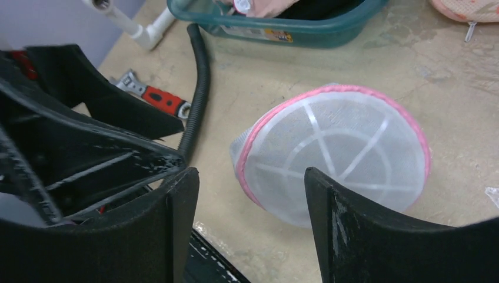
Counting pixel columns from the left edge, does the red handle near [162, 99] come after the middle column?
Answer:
no
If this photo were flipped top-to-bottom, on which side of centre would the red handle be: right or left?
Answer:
left
